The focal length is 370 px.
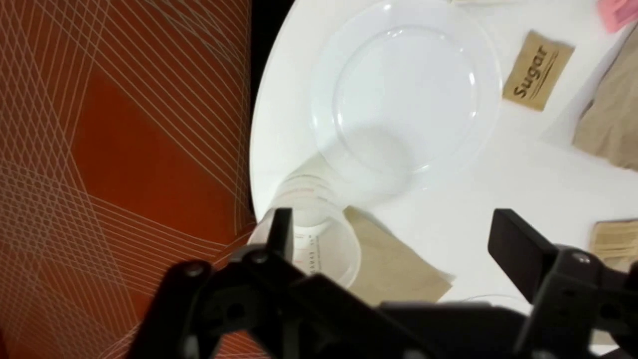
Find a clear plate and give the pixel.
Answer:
[406, 94]

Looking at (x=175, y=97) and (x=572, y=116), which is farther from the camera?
(x=175, y=97)

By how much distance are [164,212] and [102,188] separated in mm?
118

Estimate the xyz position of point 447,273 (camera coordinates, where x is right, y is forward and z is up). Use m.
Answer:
(0.152, 0.442, -0.112)

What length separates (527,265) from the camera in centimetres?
13.1

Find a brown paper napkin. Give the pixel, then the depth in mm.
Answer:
(396, 271), 431 mm

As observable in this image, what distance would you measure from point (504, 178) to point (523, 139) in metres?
0.045

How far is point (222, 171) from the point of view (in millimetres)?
693

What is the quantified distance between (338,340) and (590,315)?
0.191 ft

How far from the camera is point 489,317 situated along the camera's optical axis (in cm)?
9.1

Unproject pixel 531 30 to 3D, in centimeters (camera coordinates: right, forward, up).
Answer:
(19.3, 33.8, 13.9)

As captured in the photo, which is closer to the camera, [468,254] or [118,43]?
[468,254]

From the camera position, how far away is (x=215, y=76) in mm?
626

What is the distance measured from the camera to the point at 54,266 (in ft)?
2.442

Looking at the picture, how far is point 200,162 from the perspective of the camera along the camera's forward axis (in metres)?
0.682

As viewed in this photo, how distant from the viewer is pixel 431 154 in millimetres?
381

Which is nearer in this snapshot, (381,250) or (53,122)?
(381,250)

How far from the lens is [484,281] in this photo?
1.473 feet

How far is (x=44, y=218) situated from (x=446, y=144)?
0.741 metres
